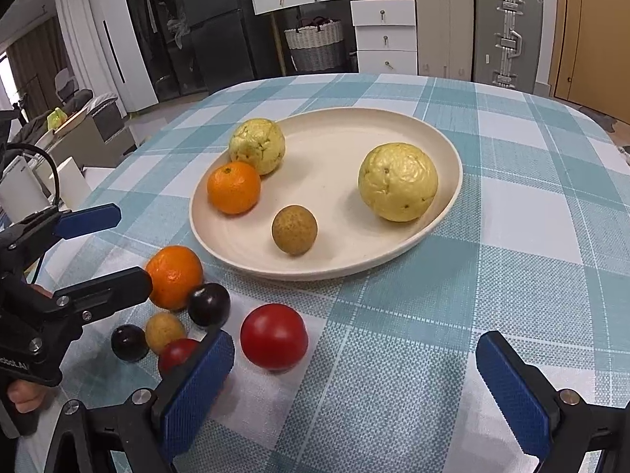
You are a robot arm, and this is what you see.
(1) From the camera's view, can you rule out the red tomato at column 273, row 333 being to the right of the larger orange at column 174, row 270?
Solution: No.
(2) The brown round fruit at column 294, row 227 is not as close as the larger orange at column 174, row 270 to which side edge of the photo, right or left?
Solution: Left.
